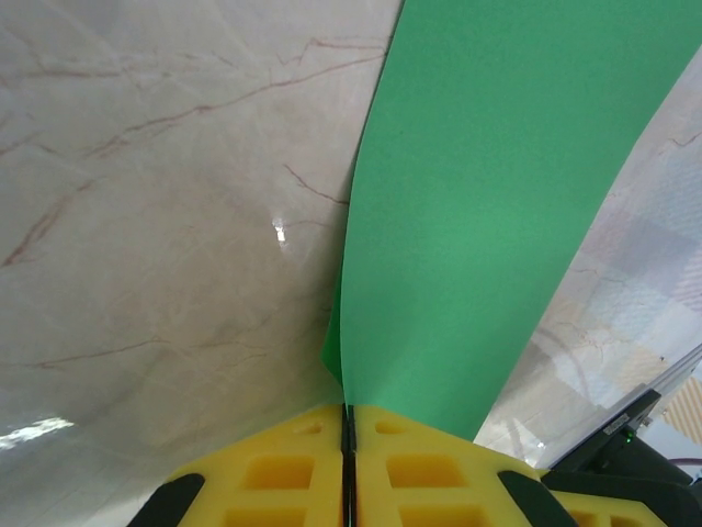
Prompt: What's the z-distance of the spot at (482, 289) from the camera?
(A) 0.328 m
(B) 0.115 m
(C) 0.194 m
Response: (B) 0.115 m

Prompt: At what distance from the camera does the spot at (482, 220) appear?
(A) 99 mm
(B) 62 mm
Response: (A) 99 mm

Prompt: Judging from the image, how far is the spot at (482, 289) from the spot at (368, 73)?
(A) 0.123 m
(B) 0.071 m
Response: (B) 0.071 m

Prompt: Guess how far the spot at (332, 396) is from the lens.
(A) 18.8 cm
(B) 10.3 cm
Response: (B) 10.3 cm

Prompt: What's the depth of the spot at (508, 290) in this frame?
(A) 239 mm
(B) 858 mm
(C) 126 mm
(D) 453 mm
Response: (C) 126 mm

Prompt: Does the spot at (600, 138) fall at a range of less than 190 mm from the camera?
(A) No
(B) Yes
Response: (B) Yes

